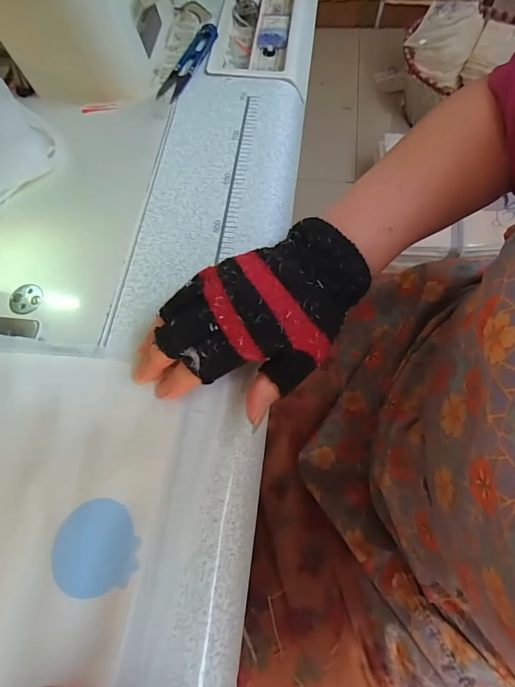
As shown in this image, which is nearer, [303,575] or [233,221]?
[233,221]

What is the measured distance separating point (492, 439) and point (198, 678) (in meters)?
0.208

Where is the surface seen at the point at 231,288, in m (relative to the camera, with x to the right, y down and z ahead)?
(-0.014, -0.035, 0.236)

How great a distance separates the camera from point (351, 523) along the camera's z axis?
397 millimetres

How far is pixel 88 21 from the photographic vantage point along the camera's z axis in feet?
1.021

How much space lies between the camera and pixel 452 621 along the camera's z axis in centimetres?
32.1

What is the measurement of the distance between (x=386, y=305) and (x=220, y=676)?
0.342 meters

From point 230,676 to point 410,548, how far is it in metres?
0.186

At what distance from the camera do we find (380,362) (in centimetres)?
39.7

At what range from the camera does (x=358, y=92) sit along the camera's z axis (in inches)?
53.88

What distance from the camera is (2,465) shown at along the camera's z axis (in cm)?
27.2

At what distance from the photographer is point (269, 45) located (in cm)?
38.8

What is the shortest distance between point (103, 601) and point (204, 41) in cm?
48.3

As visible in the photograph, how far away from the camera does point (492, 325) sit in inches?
8.40

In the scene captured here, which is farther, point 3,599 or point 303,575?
point 303,575

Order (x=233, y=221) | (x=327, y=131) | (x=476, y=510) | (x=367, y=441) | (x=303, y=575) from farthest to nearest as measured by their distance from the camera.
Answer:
(x=327, y=131)
(x=367, y=441)
(x=303, y=575)
(x=233, y=221)
(x=476, y=510)

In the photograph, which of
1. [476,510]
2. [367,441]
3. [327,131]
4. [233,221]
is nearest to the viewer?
[476,510]

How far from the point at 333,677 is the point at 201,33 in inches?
24.35

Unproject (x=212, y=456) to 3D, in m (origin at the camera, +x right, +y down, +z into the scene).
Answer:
(-0.028, 0.072, 0.263)

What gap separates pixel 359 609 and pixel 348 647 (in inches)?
1.13

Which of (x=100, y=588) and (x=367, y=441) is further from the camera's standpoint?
(x=367, y=441)

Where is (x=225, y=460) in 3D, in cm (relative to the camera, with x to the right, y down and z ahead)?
(-1.9, 7.5, 26.3)

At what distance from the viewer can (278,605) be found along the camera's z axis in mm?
370
